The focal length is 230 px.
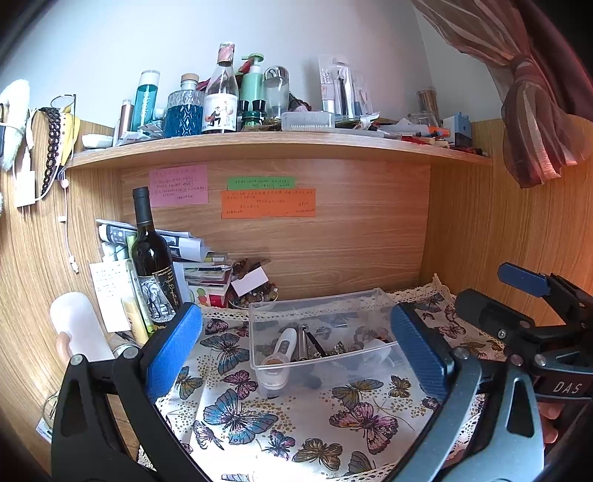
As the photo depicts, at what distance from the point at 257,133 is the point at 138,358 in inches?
9.80

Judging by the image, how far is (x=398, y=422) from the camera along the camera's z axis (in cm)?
19.7

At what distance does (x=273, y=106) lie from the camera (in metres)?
0.335

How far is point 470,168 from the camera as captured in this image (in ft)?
1.181

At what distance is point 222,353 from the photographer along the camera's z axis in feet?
1.087

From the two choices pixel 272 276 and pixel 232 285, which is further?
pixel 272 276

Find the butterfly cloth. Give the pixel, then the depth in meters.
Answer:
(296, 419), 0.223 meters

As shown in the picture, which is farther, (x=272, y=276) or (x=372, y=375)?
(x=272, y=276)

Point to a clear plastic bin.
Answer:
(374,298)

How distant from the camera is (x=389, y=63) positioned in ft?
1.418

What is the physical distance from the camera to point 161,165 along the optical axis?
418 mm

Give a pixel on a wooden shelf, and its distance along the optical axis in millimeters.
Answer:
[278, 142], 252 millimeters

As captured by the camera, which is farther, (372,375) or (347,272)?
(347,272)

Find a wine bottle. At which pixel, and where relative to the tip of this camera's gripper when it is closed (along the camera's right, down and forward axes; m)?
(150, 259), offset (-0.219, -0.005, 0.161)

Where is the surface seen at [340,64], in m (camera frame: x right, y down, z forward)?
(0.094, -0.374, 0.376)

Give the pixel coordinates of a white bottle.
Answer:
(80, 327)

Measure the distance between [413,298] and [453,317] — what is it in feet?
0.381

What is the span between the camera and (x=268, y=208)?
482mm

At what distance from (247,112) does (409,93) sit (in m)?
0.456

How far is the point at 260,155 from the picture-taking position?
389 mm

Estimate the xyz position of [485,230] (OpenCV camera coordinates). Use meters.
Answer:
(0.377, -0.019, 0.339)

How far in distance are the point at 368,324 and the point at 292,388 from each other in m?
0.217

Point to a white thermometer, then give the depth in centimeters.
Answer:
(284,345), 34.4 centimeters
